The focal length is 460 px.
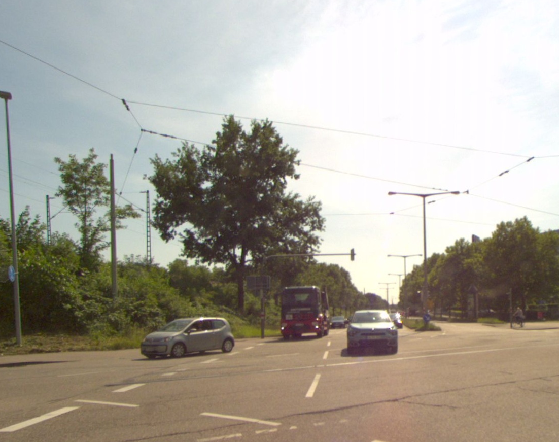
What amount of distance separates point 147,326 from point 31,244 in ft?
24.4

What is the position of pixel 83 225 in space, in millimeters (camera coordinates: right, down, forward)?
(-11988, 653, 33139)

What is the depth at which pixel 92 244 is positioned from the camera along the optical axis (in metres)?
32.8

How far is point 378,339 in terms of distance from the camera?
47.8ft

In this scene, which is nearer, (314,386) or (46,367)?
(314,386)

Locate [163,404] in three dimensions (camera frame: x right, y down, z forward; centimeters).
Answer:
(-207, 336, 853)

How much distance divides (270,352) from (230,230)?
26.7 m

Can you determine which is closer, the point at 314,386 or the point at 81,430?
the point at 81,430

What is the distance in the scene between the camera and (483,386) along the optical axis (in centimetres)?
815

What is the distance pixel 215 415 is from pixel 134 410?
5.70 ft

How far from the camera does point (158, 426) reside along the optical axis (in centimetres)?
684

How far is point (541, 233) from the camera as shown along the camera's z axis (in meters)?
64.3

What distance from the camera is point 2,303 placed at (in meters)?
22.4

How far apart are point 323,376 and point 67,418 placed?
5578mm

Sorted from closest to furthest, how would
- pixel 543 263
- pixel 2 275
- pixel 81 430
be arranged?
pixel 81 430, pixel 2 275, pixel 543 263

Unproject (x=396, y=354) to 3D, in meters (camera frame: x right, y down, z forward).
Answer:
(4.01, 4.48, 14.82)

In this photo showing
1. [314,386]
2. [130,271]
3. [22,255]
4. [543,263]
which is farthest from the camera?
[543,263]

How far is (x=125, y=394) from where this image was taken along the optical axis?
9871mm

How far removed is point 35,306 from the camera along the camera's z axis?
75.5 ft

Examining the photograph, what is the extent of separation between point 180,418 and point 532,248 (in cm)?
6927

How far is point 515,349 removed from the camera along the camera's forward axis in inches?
574

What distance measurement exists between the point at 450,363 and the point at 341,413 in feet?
20.6

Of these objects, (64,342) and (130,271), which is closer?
(64,342)
